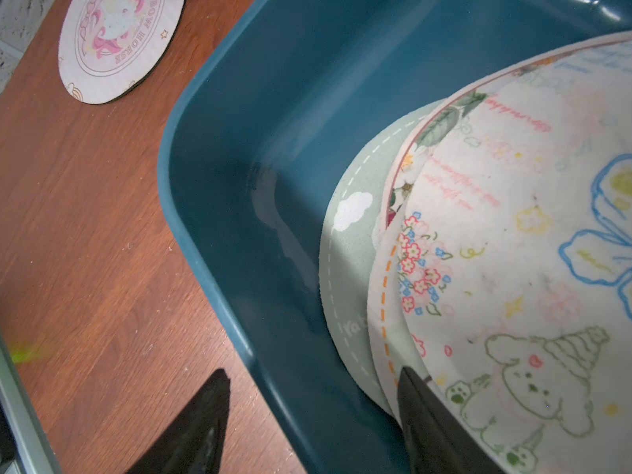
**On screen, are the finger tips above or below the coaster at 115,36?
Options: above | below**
below

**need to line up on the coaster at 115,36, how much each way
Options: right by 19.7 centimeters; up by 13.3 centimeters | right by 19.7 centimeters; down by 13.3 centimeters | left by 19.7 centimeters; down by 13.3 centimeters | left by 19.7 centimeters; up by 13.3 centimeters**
left by 19.7 centimeters; up by 13.3 centimeters

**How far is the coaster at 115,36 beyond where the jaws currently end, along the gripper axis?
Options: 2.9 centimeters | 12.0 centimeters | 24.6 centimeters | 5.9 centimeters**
24.6 centimeters

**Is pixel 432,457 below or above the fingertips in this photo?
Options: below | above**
below

